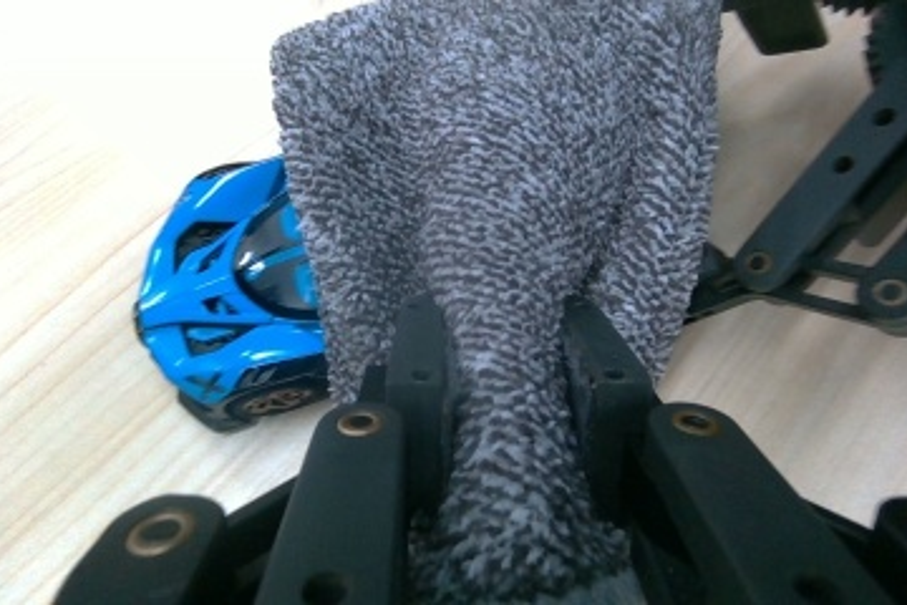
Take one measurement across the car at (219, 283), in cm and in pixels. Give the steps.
Real size ≈ 6.9 cm
Edges: (193, 181), (255, 422)
Size in the image = √((255 - 193)² + (422 - 181)²) = 249 px
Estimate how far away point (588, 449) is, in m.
0.075
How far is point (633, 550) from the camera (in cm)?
7.4
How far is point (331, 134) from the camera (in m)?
0.107
